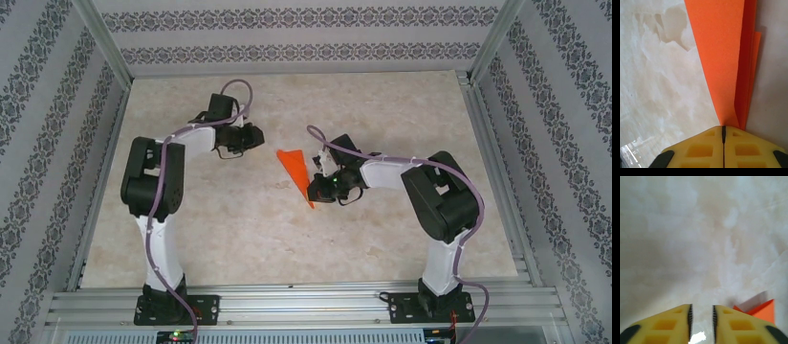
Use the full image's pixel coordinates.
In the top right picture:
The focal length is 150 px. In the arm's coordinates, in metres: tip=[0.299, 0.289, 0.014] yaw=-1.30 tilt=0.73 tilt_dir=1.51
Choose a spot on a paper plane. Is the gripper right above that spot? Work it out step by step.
Paper plane: at (723, 40)
Spot straight below the gripper: (728, 131)
Error right in the picture ≈ 0.007 m (measured in the arm's xy plane; from this camera angle, the point appears left of the landing spot)
Error up in the picture ≈ 0.056 m
Picture right, in the arm's axes = (cos(yaw), sin(yaw)) = (cos(-1.30), sin(-1.30)) = (0.267, -0.964)
Picture up, in the arm's axes = (-sin(yaw), cos(yaw)) = (0.964, 0.267)
Move = error right · picture right + error up · picture up = 0.007 · (0.267, -0.964) + 0.056 · (0.964, 0.267) = (0.056, 0.008) m
New position = tip + move = (0.299, 0.289) + (0.056, 0.008) = (0.355, 0.297) m
Length of the move = √(0.056² + 0.008²) = 0.057 m
Lined up (within 0.02 m)? 0.057 ≥ 0.02, so no
